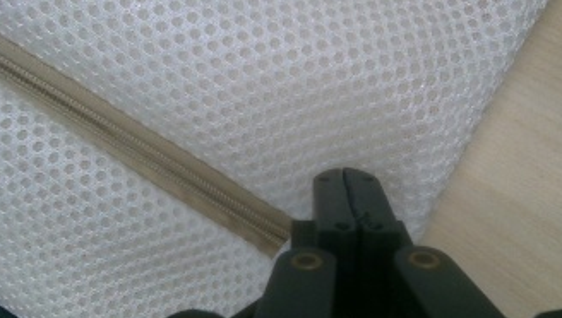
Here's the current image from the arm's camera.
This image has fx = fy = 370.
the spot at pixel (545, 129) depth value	9.9 cm
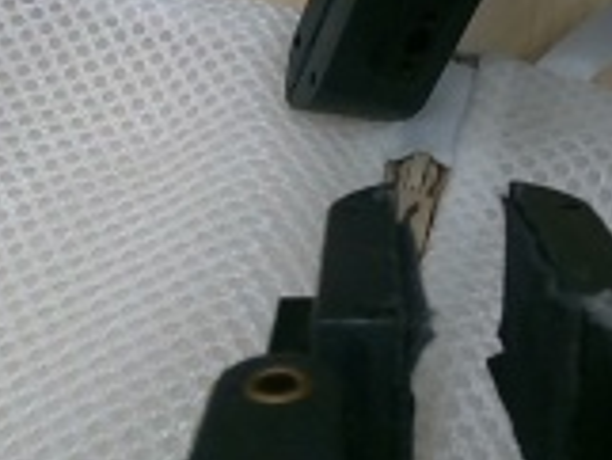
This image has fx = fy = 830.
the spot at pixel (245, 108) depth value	15.8 cm
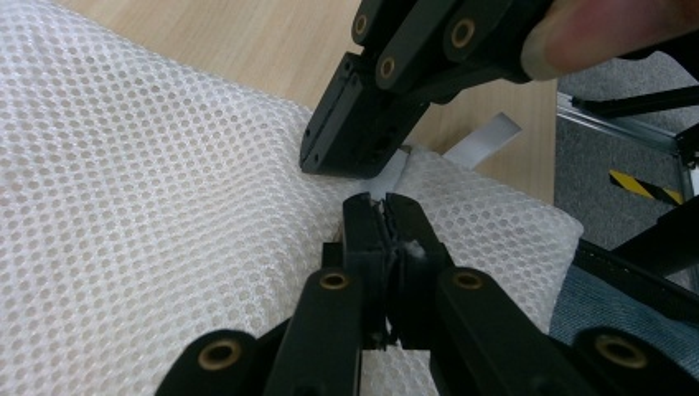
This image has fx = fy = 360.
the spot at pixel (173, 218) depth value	11.1 cm
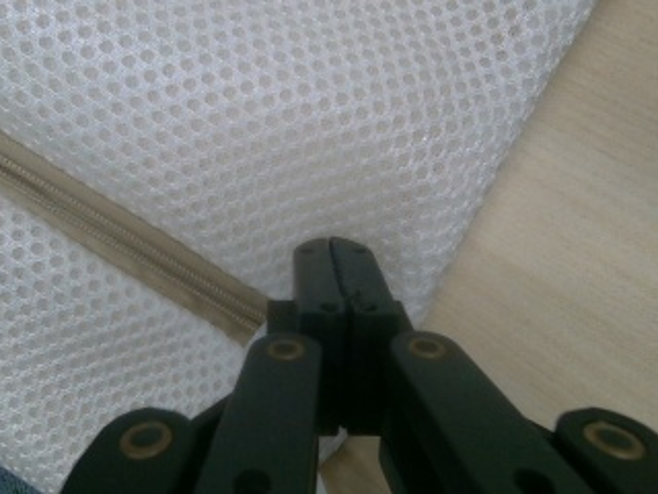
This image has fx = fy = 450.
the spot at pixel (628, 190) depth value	11.5 cm
